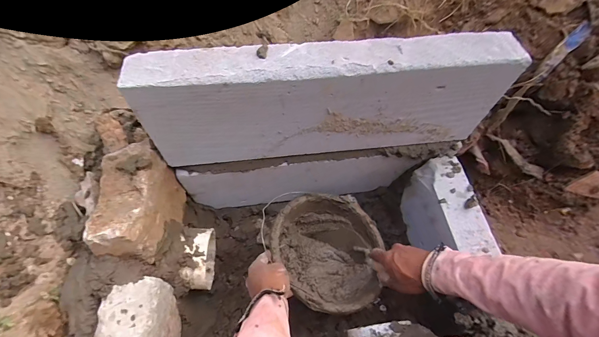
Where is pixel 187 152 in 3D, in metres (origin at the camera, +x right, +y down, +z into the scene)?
(-0.203, -0.028, 0.522)

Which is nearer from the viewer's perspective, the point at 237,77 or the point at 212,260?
the point at 237,77

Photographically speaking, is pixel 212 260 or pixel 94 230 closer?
pixel 94 230

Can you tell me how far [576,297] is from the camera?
287 millimetres

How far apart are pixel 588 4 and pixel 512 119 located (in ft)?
0.75

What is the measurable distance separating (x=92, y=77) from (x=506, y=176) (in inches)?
36.21

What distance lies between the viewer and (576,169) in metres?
0.65

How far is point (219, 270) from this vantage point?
0.69 m

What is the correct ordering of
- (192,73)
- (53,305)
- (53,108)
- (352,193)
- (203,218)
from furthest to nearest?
(352,193) > (203,218) > (53,108) > (53,305) > (192,73)

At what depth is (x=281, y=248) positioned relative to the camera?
0.61 m

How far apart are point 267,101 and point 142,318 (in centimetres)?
35.8

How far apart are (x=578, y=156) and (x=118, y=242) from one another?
0.90 m

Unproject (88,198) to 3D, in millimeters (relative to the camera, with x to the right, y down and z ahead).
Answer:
(-354, 50, 483)

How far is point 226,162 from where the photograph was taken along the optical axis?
562mm

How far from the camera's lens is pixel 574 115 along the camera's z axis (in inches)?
23.79

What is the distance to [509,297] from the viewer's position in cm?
33.8

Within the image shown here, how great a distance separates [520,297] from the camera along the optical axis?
32.9 cm

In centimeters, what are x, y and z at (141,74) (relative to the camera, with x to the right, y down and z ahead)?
(-21.5, -12.8, 39.1)

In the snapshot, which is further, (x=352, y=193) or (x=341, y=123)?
(x=352, y=193)

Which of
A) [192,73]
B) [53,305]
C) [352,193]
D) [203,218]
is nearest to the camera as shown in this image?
[192,73]

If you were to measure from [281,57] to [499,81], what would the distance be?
366 millimetres

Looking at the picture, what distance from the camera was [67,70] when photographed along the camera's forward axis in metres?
0.54

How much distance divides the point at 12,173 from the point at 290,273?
0.52 m
